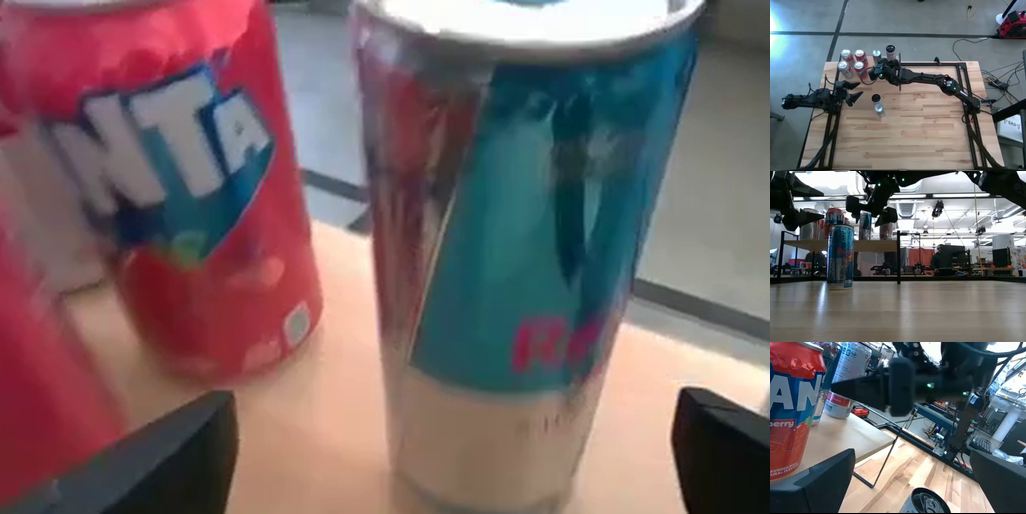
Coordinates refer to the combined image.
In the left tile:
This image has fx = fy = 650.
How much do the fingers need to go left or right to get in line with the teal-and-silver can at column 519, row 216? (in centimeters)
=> 0.8 centimeters to the right
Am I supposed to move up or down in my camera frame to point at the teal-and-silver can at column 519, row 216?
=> up
